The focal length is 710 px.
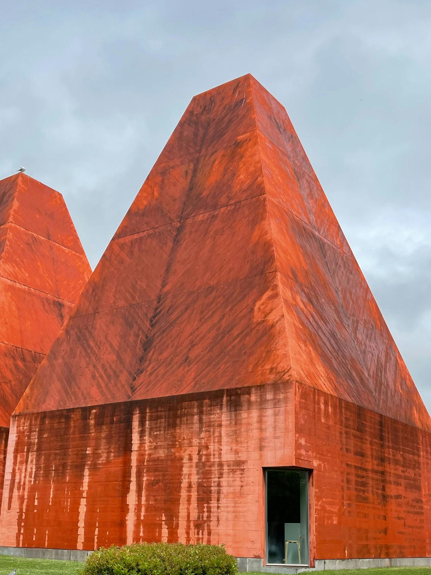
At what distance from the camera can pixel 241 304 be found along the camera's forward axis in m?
21.2

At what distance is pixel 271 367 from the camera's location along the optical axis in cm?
1900

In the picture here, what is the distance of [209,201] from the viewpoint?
25.4 m

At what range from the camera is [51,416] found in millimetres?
23945

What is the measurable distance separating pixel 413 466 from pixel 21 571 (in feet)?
46.5

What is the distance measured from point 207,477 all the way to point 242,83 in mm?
16332

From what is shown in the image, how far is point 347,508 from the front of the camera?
19.7 meters

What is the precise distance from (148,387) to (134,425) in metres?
1.23

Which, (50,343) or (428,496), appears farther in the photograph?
(50,343)

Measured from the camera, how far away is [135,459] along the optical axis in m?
20.9

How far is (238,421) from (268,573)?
4011mm

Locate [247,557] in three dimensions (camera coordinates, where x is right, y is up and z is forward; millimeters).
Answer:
(826, -6941, 17811)

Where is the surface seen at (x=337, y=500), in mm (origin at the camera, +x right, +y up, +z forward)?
(3366, -5867, 19243)

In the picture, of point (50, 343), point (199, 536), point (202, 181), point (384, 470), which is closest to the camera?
point (199, 536)

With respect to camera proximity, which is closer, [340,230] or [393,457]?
[393,457]

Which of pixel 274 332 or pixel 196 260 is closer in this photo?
pixel 274 332

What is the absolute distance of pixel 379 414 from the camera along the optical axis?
897 inches

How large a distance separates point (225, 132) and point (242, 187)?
390 cm

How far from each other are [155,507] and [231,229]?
923cm

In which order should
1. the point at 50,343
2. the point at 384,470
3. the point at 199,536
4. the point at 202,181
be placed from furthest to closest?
the point at 50,343 → the point at 202,181 → the point at 384,470 → the point at 199,536

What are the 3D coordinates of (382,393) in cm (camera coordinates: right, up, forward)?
(585, -373, 2476)

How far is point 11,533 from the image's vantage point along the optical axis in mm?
23510

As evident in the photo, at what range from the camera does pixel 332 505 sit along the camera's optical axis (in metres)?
19.0
